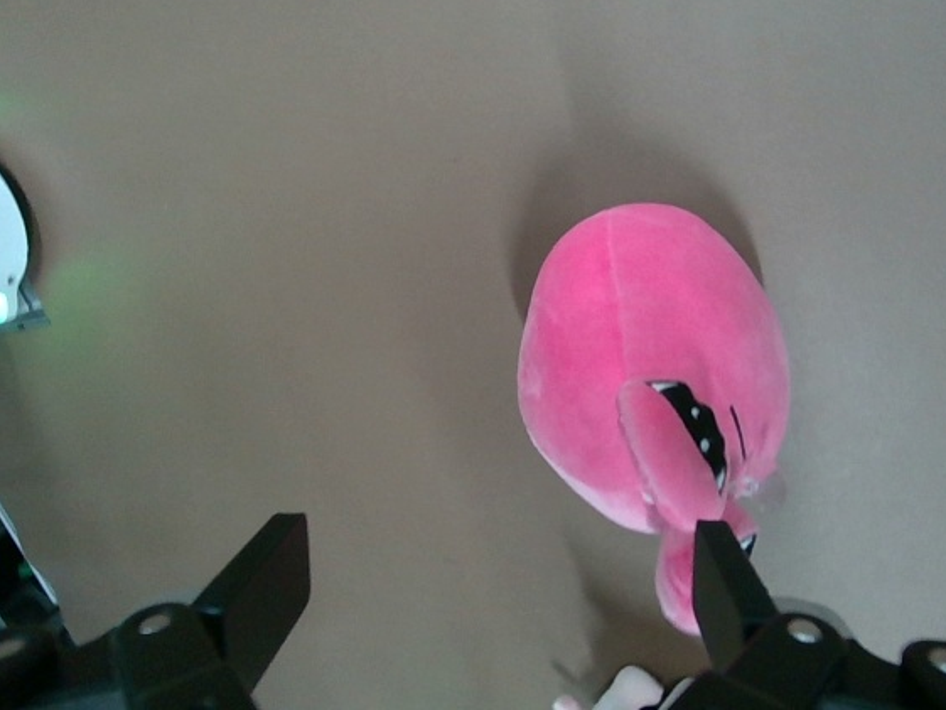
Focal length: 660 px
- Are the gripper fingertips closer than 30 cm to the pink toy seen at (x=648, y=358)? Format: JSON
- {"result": true}
